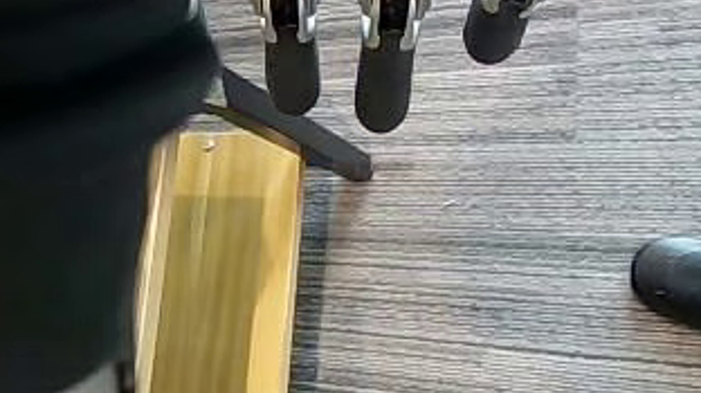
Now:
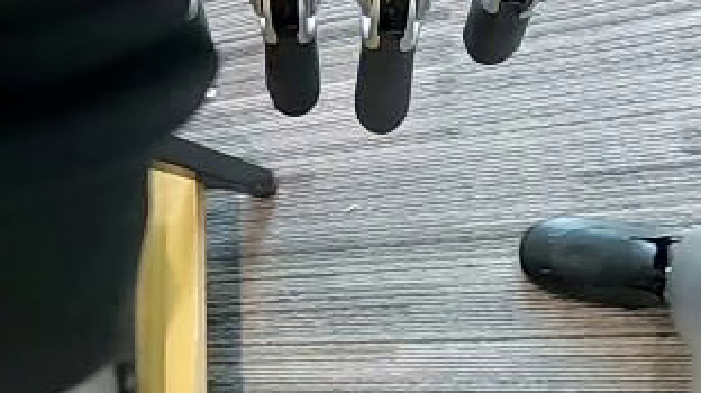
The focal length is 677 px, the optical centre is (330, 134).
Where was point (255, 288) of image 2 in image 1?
[339, 273]
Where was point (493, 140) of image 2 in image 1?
[612, 148]
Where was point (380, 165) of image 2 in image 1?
[485, 161]
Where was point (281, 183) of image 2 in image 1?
[378, 169]
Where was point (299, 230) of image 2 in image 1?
[391, 219]
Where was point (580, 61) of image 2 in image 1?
out of view
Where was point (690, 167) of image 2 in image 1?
out of view
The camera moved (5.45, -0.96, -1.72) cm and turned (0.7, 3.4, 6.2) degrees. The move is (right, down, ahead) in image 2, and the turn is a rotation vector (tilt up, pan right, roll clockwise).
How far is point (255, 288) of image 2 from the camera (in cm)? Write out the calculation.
In image 1: (339, 273)
Lens distortion: small
Without the rotation = (339, 273) rotated by (-0.7, -3.4, -6.2) degrees = (314, 282)
Disparity in x = 314 − 255 = 59 px
Pixels from centre = 314 − 330 = -16 px
Depth = (focal length × move right − pixels from centre × move ahead) / disparity = (677 × 5.45 − (-16) × (-1.72)) / 59 = (3689.65 − 27.52) / 59 = 3662.13 / 59 = 62.1 cm
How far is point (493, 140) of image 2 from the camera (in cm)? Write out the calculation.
In image 1: (612, 148)
Lens distortion: small
Without the rotation = (612, 148) rotated by (-0.7, -3.4, -6.2) degrees = (566, 128)
Disparity in x = 566 − 493 = 73 px
Pixels from centre = 566 − 330 = 236 px
Depth = (focal length × move right − pixels from centre × move ahead) / disparity = (677 × 5.45 − 236 × (-1.72)) / 73 = (3689.65 − (-405.92)) / 73 = 4095.57 / 73 = 56.1 cm
